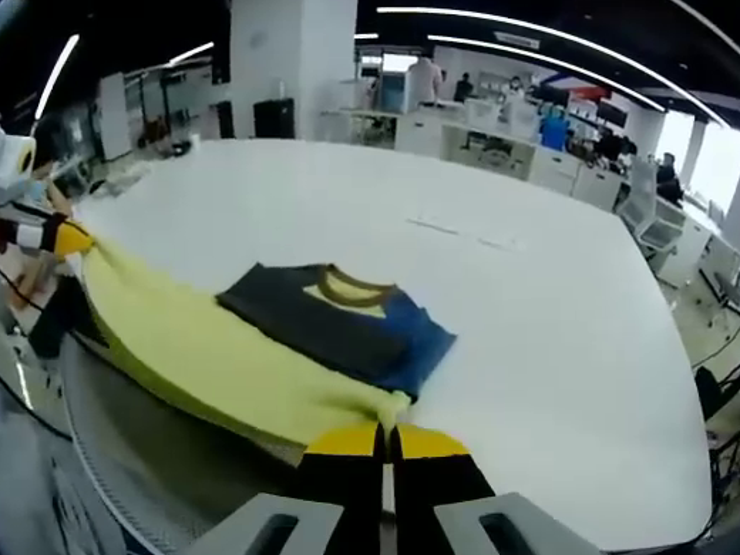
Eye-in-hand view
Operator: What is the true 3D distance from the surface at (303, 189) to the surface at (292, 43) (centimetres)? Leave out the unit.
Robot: 249.8
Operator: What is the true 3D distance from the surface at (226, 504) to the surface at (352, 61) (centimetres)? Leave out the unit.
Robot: 387.2
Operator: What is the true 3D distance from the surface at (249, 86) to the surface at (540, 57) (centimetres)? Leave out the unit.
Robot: 519.2
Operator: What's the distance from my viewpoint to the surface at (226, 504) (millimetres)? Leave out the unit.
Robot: 221
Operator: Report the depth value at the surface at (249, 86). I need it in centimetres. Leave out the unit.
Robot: 261.3
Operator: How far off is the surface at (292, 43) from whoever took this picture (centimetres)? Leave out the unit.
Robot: 220.2
